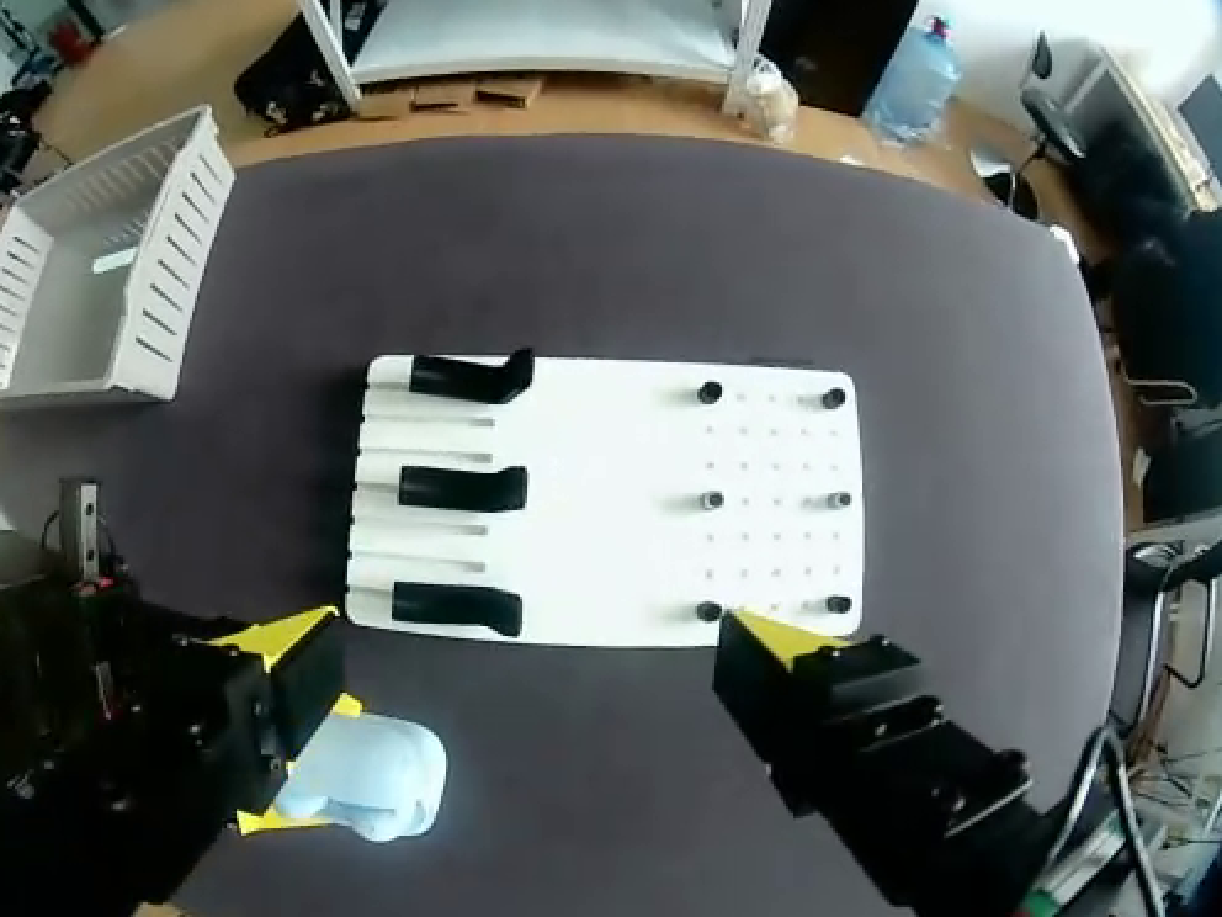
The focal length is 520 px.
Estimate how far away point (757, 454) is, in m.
0.278
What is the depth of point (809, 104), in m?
1.243
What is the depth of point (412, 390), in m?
0.273
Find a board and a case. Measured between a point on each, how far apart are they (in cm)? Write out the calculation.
Board: at (602, 509), depth ~ 27.5 cm
Case: at (373, 782), depth ~ 9.0 cm
Difference in the image plane ~ 7.6 cm
Depth difference = 27.5 - 9.0 = 18.5 cm
Total distance = sqrt(difference in the image plane**2 + depth difference**2) = sqrt(7.6**2 + 18.5**2) = 20.0 cm
